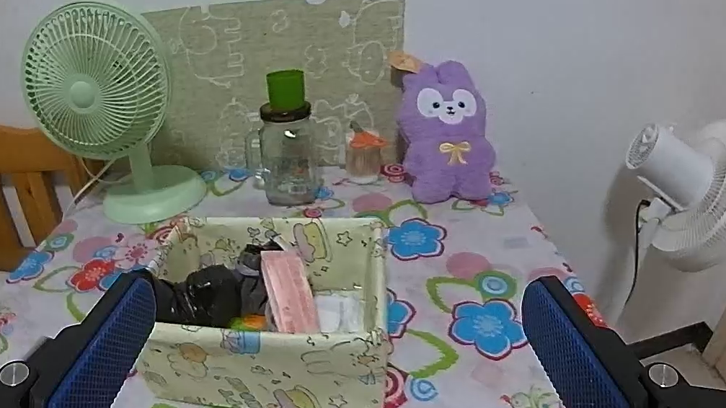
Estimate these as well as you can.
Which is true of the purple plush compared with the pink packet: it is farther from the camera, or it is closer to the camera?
Farther
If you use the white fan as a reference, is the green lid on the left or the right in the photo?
Left
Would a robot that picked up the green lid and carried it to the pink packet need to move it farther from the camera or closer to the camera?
Closer
